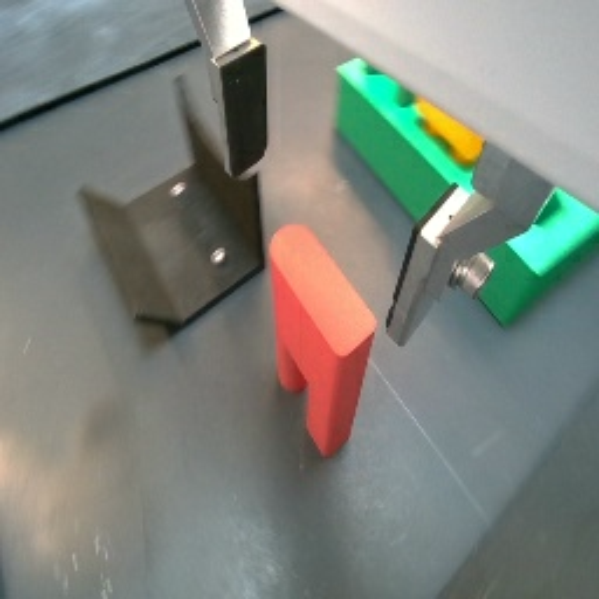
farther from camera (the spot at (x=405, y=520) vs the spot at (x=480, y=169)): The spot at (x=405, y=520)
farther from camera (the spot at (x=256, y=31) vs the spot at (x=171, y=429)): The spot at (x=256, y=31)
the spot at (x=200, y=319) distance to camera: 28.6 cm
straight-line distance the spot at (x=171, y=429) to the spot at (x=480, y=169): 22.0 cm
